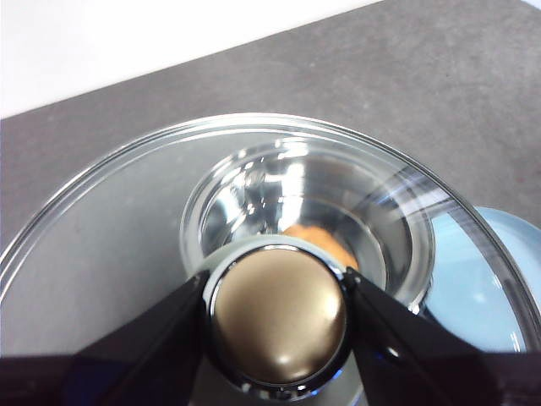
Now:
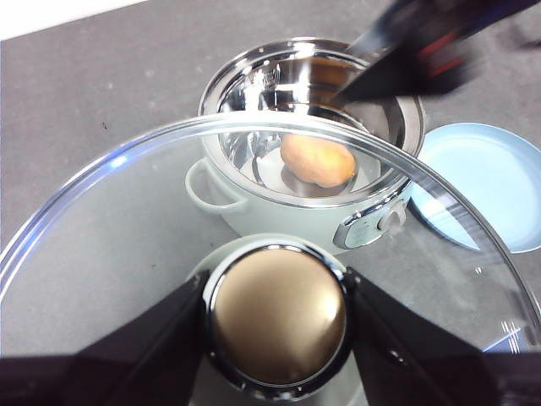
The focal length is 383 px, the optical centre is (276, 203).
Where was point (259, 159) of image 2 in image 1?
hidden
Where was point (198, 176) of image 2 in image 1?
hidden
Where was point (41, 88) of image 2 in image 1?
[4, 187]
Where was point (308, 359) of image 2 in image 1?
moved
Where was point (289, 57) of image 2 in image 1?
[278, 157]
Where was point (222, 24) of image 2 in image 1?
[202, 106]
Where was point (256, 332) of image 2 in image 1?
moved
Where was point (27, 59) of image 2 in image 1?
out of view
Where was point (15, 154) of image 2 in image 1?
out of view
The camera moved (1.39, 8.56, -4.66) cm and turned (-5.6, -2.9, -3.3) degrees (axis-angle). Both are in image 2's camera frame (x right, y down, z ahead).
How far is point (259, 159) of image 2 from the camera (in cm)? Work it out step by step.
In image 1: hidden, so can't triangulate
Depth by eye ≈ 50.1 cm
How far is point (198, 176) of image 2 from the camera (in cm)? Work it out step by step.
In image 1: hidden, so can't triangulate
Depth by eye ≈ 39.4 cm
